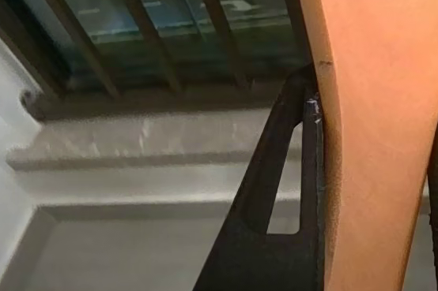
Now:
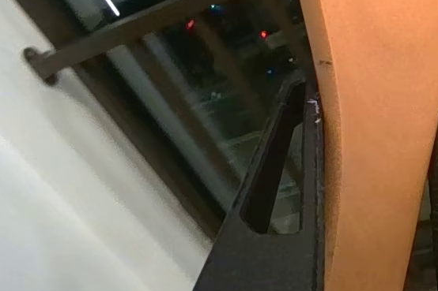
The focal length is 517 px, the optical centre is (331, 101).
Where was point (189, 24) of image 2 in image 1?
out of view
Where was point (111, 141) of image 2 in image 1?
out of view
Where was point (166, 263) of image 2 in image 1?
out of view
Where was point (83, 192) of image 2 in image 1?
out of view
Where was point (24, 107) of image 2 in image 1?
out of view
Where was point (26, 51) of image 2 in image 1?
out of view
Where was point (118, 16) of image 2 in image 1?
out of view
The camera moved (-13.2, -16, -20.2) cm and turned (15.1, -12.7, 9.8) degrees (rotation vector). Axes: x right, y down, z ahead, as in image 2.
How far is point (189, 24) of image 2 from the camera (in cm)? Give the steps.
Same point in image 1: out of view, so can't triangulate
Estimated depth ≈ 87.1 cm
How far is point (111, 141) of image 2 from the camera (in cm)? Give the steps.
Same point in image 1: out of view, so can't triangulate
Estimated depth ≈ 104.0 cm
